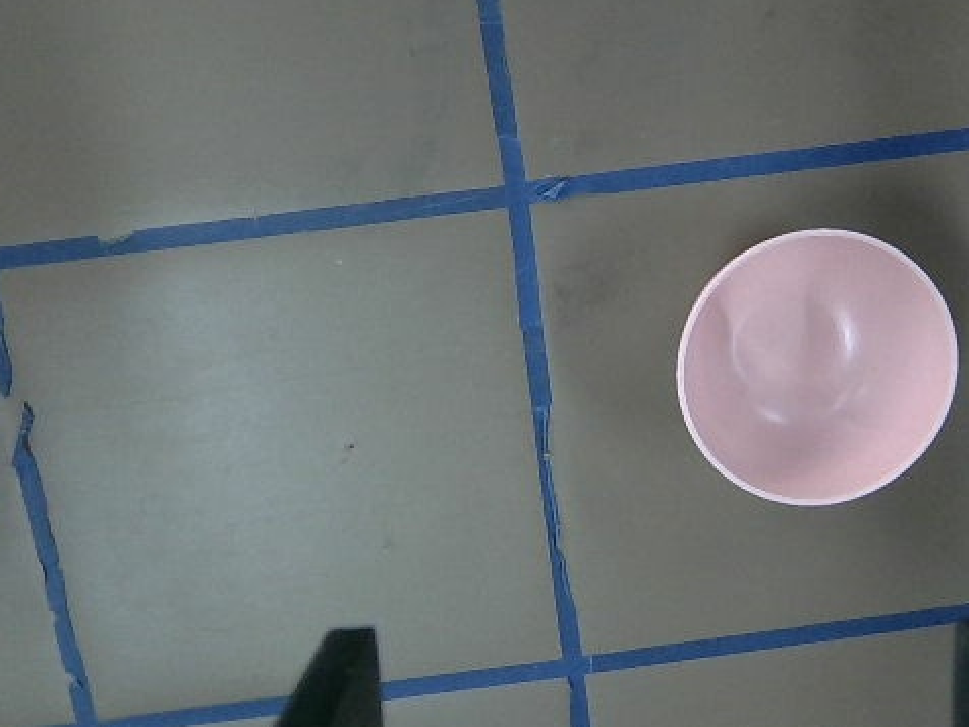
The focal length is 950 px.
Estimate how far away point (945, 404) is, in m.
0.402
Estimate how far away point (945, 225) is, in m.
0.444
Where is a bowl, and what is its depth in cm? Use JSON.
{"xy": [815, 369], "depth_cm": 44.9}
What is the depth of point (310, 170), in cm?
42.4
